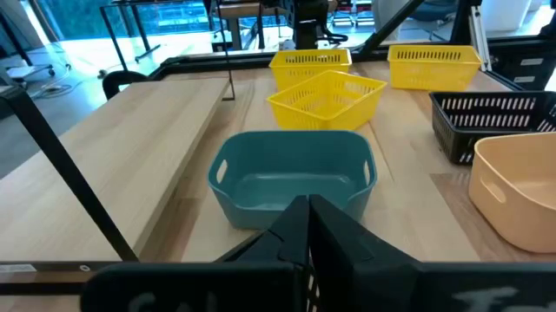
distance from camera to the blue-grey basket near (291, 178) (metres)?
Answer:
0.343 meters
Is the point at (485, 179) or is the point at (336, 245) the farther one from the camera?
Answer:
the point at (485, 179)
Which is at less depth: the point at (166, 216) or the point at (96, 48)?
Answer:
the point at (166, 216)
What distance is there between the blue-grey basket near (291, 178) and the point at (336, 245) (metres)?
Answer:
0.274 meters
Does the point at (79, 51) appear deeper in the image than the point at (125, 224)? Return a boolean.
Answer:
true
